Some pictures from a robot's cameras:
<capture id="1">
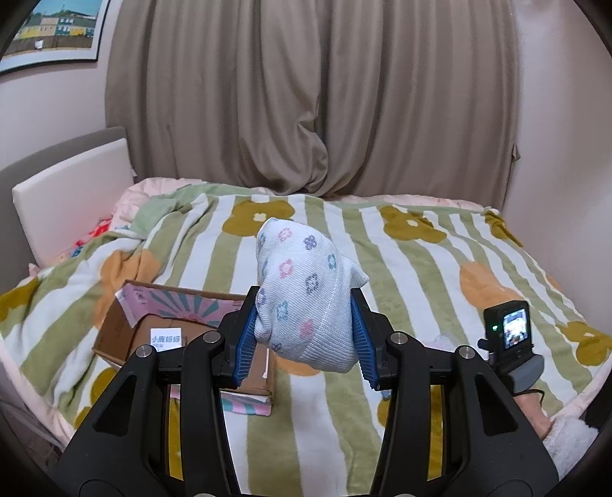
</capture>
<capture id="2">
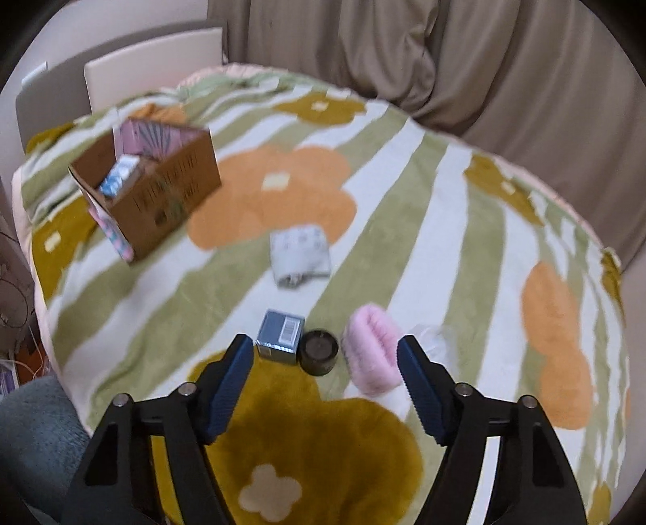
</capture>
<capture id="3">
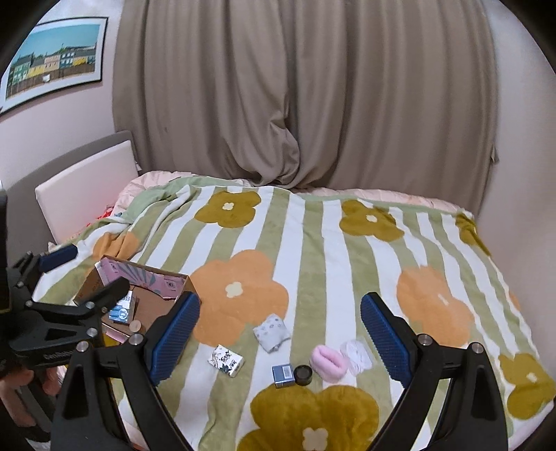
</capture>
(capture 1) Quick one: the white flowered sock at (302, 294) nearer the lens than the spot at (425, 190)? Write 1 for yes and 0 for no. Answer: 1
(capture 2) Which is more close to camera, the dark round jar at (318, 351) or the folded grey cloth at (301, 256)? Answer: The dark round jar.
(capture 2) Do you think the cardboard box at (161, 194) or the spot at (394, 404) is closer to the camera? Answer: The spot at (394, 404).
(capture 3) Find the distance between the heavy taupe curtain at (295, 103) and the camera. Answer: 81.5cm.
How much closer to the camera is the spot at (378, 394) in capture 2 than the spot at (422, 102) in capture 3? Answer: 48.1cm.
